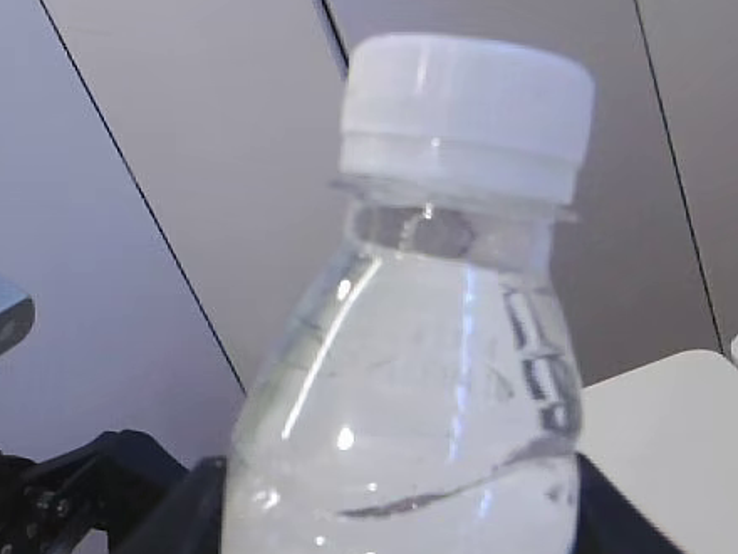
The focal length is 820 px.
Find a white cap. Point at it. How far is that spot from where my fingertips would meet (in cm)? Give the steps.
Where the fingertips would meet: at (386, 475), depth ≈ 12.1 cm
White cap: at (460, 114), depth ≈ 9.7 cm
Forward = object depth - fingertip depth = 9.7 - 12.1 = -2.4 cm
Right of the fingertips ≈ 0.9 cm
Down from the fingertips ≈ -4.8 cm
Total distance = √(forward² + right² + down²) = √((-2.4)² + 0.9² + (-4.8)²) = 5.4 cm
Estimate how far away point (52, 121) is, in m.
1.25
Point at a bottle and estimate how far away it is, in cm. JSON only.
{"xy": [400, 517], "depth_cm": 9.3}
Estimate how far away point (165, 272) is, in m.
1.35
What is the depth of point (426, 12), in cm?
117.1
